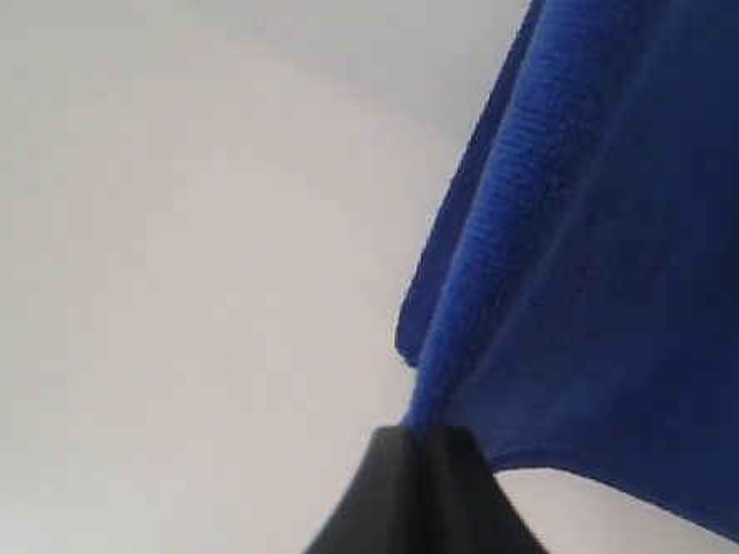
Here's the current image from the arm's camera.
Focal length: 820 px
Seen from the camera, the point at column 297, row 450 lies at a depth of 28.0 centimetres.
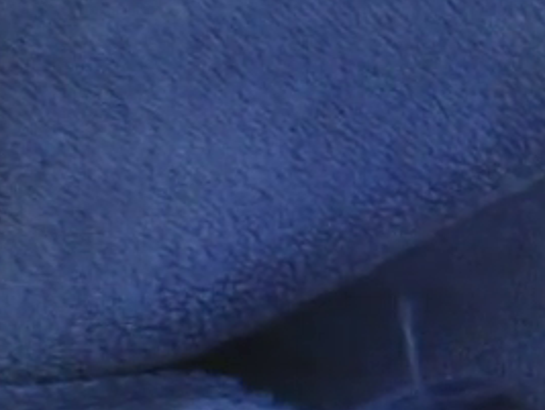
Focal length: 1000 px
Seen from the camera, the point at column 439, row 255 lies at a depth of 12.6 centimetres.
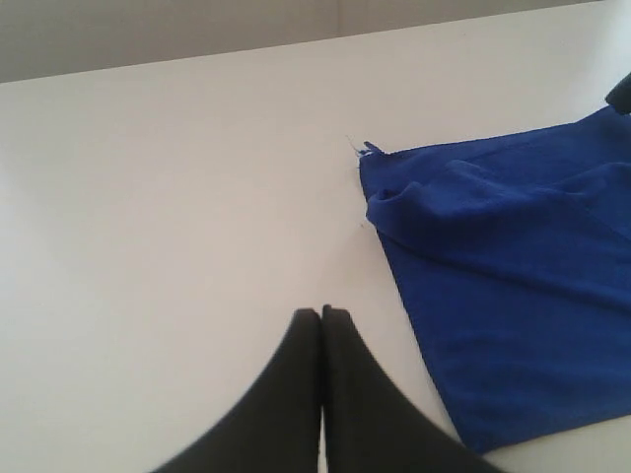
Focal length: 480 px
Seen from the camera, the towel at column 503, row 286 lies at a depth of 38.5 centimetres.
